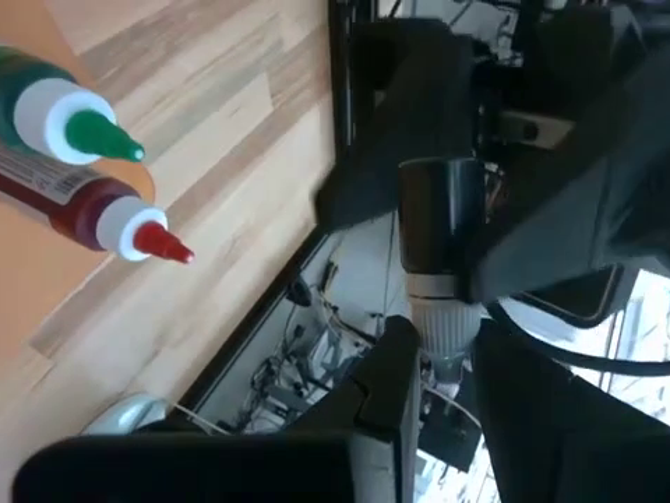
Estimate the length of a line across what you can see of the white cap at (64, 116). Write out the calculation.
True size ~ 2.6 cm
Opposite edges: (46, 154), (79, 85)
Size in the image = sqrt((79 - 46)**2 + (154 - 85)**2) = 76 px
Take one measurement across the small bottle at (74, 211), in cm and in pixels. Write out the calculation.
True size ~ 3.2 cm
Opposite edges: (63, 235), (95, 171)
Size in the image = sqrt((95 - 63)**2 + (235 - 171)**2) = 72 px
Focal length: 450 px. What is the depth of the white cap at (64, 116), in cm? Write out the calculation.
Distance from the camera = focal length * true size / size in the image = 450 * 2.6 / 76 = 15.4 cm
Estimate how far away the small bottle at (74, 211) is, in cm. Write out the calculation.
Distance from the camera = focal length * true size / size in the image = 450 * 3.2 / 72 = 20.0 cm
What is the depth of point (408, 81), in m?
0.134
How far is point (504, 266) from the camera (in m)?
0.087
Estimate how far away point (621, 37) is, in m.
0.133
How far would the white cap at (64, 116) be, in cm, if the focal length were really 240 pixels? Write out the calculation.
Distance from the camera = focal length * true size / size in the image = 240 * 2.6 / 76 = 8.2 cm
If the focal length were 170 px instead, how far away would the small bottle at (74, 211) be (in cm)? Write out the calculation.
Distance from the camera = focal length * true size / size in the image = 170 * 3.2 / 72 = 7.6 cm
